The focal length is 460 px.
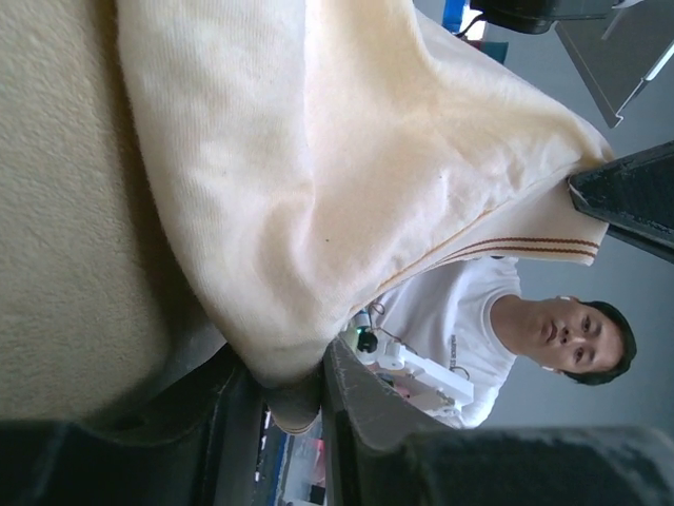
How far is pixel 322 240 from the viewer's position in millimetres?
117

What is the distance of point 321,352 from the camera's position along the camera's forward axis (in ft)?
0.380

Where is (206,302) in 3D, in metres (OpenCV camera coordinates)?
(-0.028, 0.010, 0.096)

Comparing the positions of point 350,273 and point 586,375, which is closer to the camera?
point 350,273

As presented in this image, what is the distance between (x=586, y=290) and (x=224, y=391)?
290.8 cm

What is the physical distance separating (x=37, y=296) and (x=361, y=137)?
9.2 centimetres

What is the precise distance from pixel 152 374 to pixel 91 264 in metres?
0.041

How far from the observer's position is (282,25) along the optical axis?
0.275ft

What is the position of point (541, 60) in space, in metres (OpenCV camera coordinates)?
(1.029, -0.968, 2.331)

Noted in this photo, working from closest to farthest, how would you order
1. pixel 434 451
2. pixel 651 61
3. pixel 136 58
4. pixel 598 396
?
pixel 434 451, pixel 136 58, pixel 651 61, pixel 598 396

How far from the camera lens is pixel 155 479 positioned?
4.7 centimetres

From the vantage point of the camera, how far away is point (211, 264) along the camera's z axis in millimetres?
91

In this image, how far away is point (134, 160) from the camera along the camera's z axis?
81 mm

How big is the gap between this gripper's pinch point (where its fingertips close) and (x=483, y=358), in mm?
1073

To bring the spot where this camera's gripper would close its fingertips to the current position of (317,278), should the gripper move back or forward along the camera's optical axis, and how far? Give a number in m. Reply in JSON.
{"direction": "back", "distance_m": 0.036}

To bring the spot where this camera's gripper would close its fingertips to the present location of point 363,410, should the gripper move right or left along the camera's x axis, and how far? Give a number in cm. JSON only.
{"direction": "right", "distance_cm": 1.9}

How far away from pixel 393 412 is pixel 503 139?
101 mm

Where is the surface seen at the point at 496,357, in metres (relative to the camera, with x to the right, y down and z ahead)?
(0.388, 0.256, 1.126)

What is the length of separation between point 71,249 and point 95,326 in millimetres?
17

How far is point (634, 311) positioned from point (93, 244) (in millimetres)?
3100

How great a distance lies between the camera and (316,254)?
0.114 metres

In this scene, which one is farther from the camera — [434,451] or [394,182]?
[394,182]

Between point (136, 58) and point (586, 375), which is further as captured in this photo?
point (586, 375)

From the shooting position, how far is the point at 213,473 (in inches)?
2.77

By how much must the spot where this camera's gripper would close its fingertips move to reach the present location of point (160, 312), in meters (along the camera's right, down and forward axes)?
(-0.026, -0.011, -0.044)

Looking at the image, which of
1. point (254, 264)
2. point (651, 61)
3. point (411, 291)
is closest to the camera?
point (254, 264)

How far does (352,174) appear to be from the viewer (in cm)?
12.7
